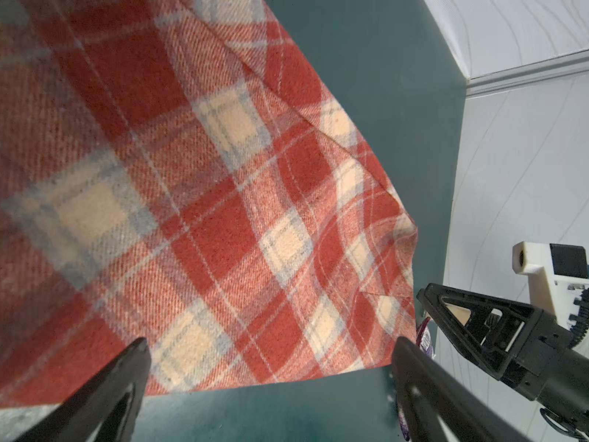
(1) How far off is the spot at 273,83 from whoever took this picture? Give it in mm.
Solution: about 184mm
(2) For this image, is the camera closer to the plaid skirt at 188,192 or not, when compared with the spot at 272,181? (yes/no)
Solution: yes
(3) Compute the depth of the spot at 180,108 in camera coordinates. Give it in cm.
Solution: about 13.9cm
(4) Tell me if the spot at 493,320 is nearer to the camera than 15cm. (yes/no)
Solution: no
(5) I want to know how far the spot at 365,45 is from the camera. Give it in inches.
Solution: about 11.0in
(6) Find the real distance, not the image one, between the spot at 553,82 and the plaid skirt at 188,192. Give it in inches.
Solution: about 26.6in
